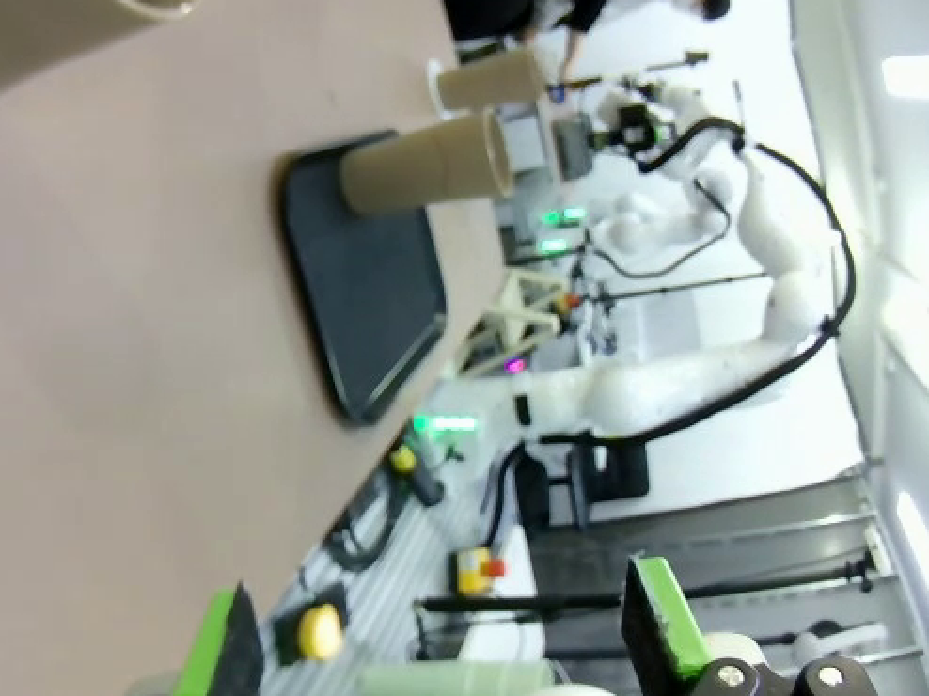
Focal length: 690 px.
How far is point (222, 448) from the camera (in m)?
0.463
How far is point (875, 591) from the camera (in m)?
3.186
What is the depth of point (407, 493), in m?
1.081
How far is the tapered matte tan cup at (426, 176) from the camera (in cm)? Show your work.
True size ≈ 7.0 cm
Endpoints: (419, 131), (430, 203)
Size in pixels = √((430 − 419)² + (203 − 131)²) = 73 px
Depth = focal length × true size ÷ size in pixels = 690 × 7.0 ÷ 73 = 66.2 cm
